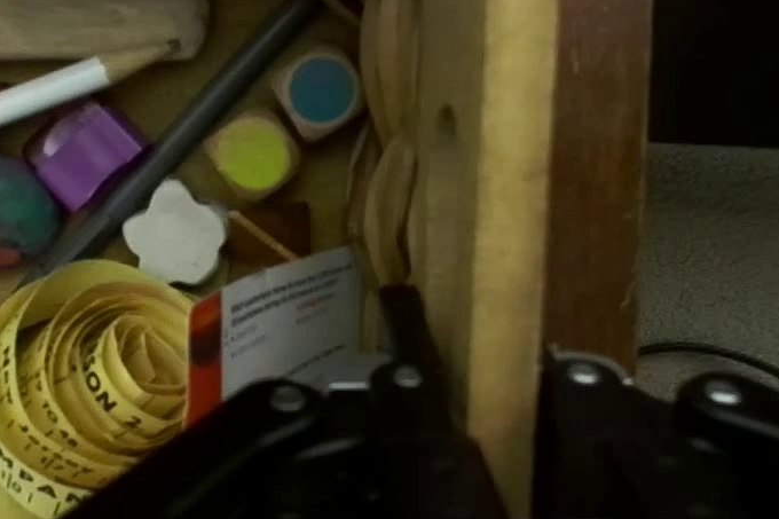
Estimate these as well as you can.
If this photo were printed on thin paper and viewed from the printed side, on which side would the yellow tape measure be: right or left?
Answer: Left.
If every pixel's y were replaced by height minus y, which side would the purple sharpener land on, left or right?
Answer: Left.
